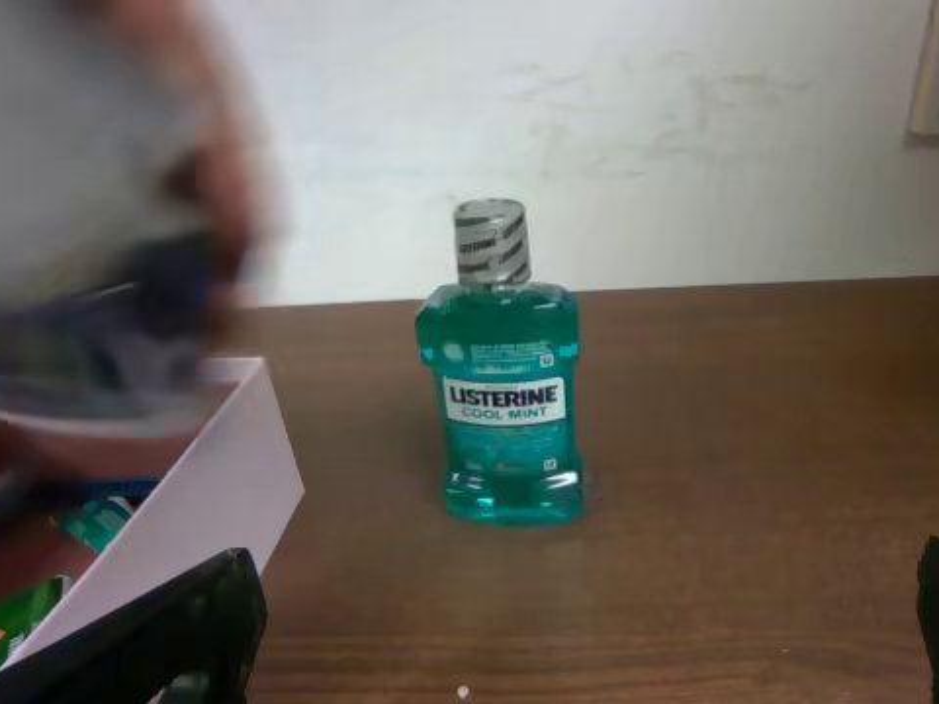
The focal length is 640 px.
| sideways offset of the teal mouthwash bottle from fingertips | left by 32 millimetres |
| the teal mouthwash bottle offset from the jaw tips along pointing direction | 204 millimetres |
